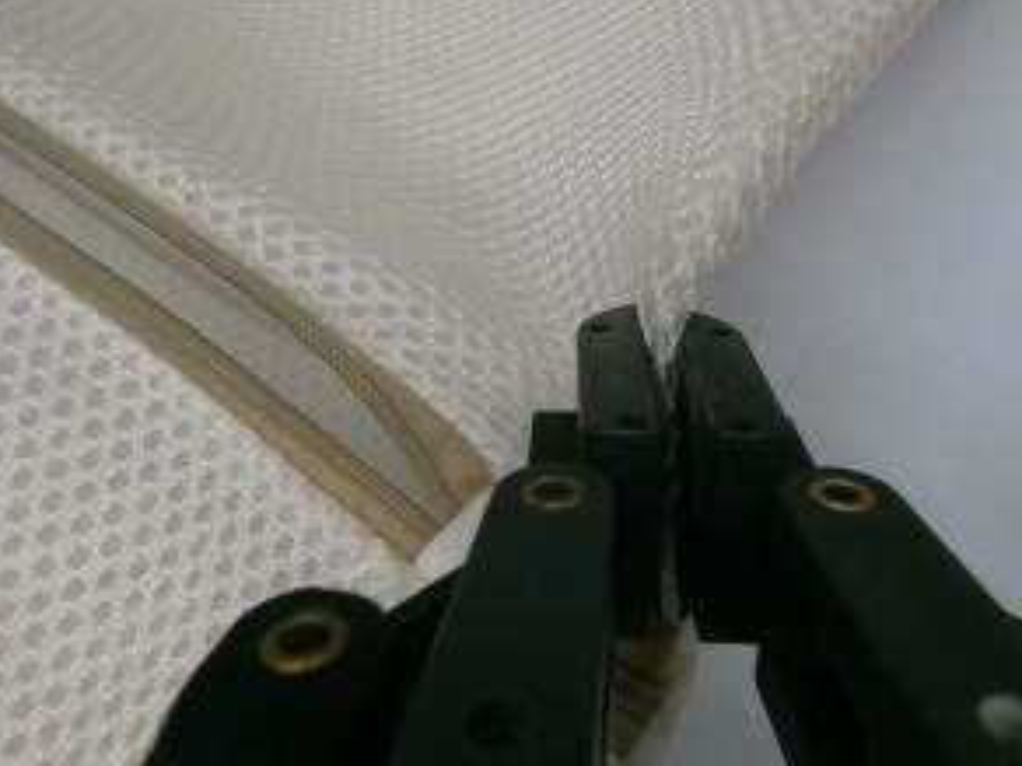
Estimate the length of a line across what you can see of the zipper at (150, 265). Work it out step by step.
Physical size ≈ 2.1 cm
Opposite edges: (110, 317), (183, 224)
Size in pixels = √((183 - 110)² + (317 - 224)²) = 118 px
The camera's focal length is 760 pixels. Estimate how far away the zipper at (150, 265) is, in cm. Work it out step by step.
Distance from the camera = focal length × physical size / size in pixels = 760 × 2.1 / 118 = 13.5 cm
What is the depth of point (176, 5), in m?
0.199
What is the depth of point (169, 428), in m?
0.123
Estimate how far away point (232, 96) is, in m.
0.182
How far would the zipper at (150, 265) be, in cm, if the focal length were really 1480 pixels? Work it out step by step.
Distance from the camera = focal length × physical size / size in pixels = 1480 × 2.1 / 118 = 26.3 cm
